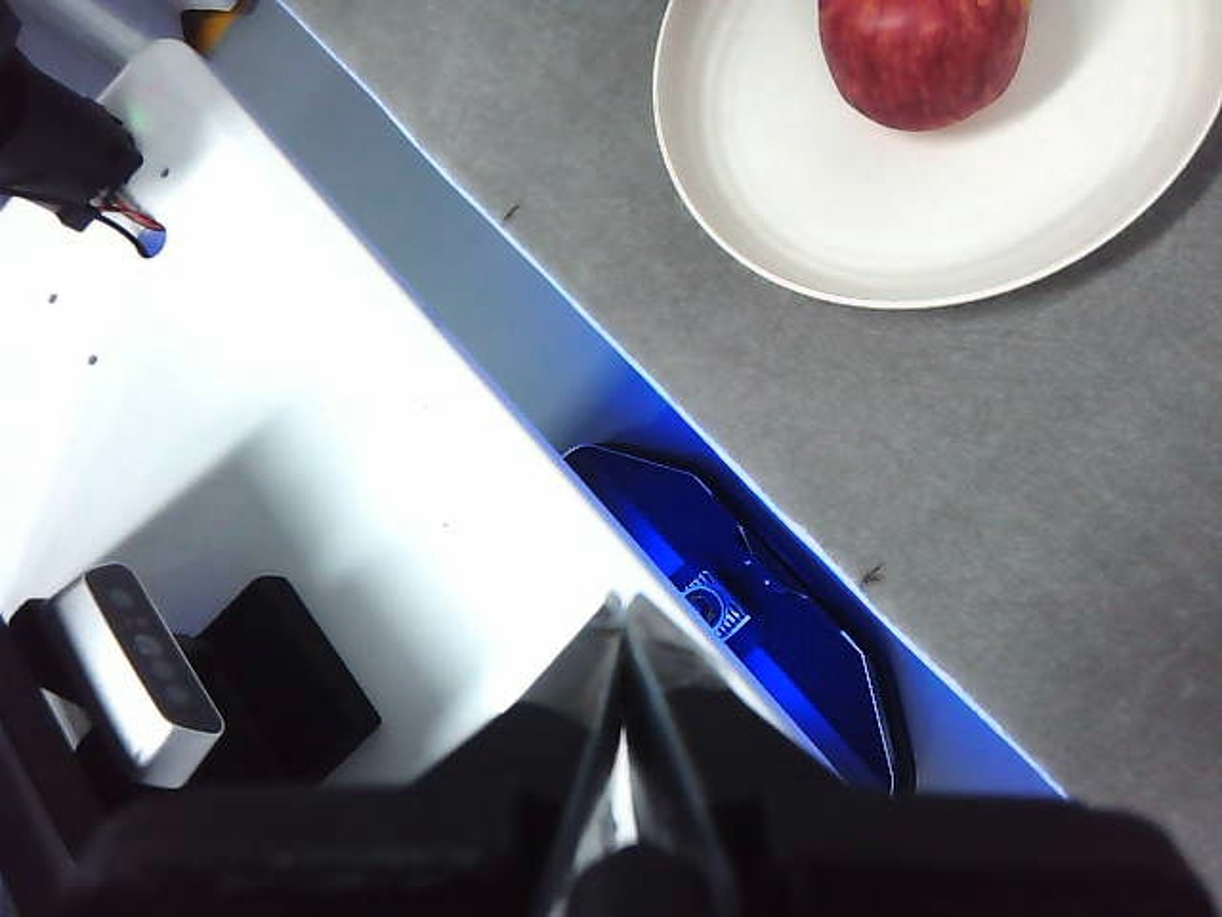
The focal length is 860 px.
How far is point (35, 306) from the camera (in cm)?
46.4
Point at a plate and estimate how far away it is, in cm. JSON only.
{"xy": [841, 209], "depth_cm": 33.2}
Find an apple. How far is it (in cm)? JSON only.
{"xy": [925, 54], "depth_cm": 27.5}
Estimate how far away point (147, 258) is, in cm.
44.3
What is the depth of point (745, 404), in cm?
33.6
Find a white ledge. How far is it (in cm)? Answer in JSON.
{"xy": [289, 440], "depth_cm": 39.2}
